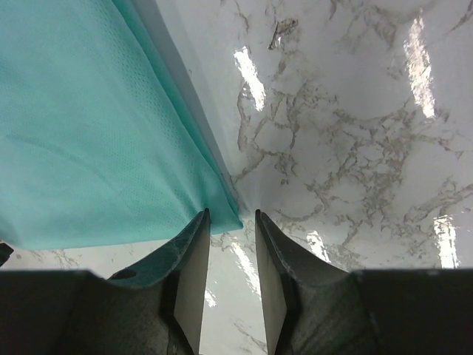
how far left-right is the teal cloth seen at 107,163 relative to the hand 6.8 centimetres to the left
Distance the end effector must still advance to draw even with the teal cloth seen at 107,163? Around 2.9 centimetres
